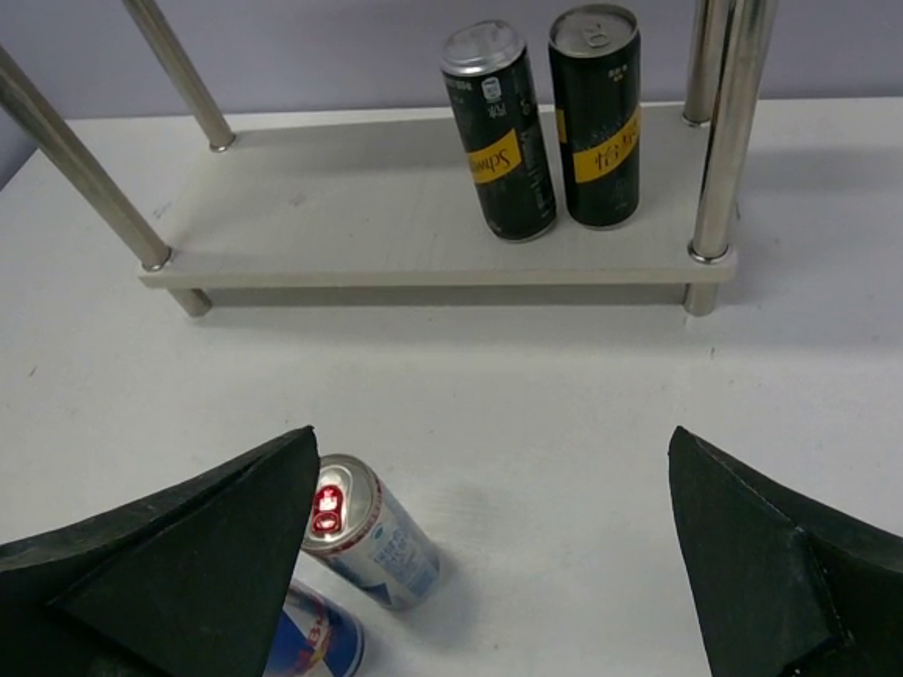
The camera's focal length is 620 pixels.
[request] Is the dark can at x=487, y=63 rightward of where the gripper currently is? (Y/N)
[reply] N
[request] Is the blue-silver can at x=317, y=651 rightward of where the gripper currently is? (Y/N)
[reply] N
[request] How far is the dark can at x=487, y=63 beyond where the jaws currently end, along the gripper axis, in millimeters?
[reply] About 293 millimeters
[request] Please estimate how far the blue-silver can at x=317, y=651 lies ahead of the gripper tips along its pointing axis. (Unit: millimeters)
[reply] About 12 millimeters
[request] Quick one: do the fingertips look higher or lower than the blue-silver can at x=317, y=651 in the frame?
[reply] Higher
